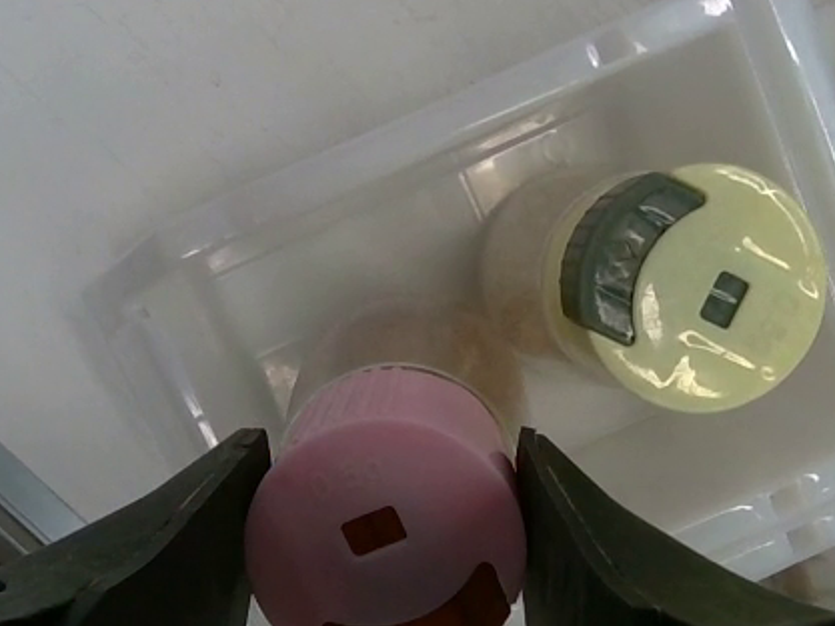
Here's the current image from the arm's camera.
On which side, left or right, of the fingers is the yellow-capped bottle at (695, 285)?
=> right
What distance is the pink-capped beige bottle at (387, 565) from the robot's fingertips?
=> 1.1 in
